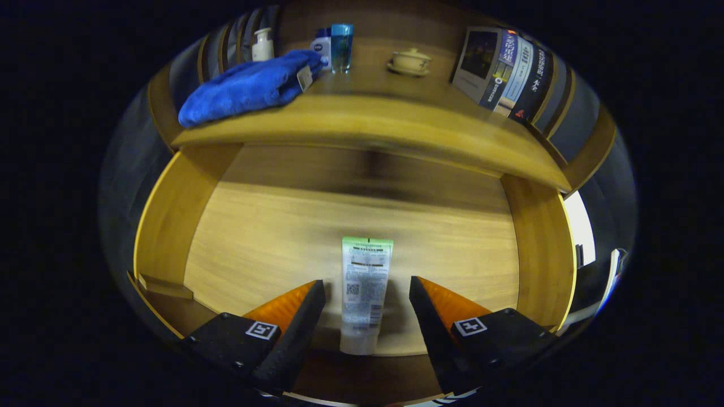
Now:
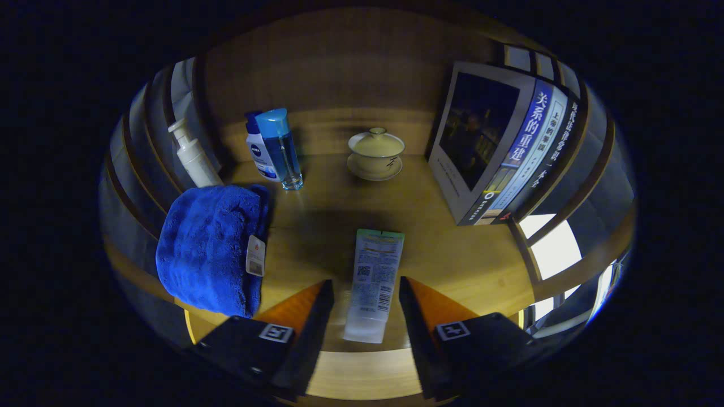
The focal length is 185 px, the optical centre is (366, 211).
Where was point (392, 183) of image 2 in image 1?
[422, 82]
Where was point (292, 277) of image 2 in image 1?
[329, 96]
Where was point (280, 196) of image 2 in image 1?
[327, 76]
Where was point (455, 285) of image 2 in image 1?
[485, 127]
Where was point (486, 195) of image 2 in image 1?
[496, 79]
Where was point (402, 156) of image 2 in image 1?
[431, 78]
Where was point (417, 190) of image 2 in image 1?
[443, 88]
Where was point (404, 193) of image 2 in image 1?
[433, 86]
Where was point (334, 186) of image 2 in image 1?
[375, 76]
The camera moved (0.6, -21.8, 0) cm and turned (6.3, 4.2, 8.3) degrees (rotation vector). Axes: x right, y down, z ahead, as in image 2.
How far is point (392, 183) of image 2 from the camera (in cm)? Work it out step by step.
Match in image 1: (422, 82)
Lens distortion: too large to triangulate
Estimated depth ≈ 30.0 cm
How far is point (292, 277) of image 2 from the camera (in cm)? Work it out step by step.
Match in image 1: (329, 96)
Lens distortion: too large to triangulate
Estimated depth ≈ 19.0 cm
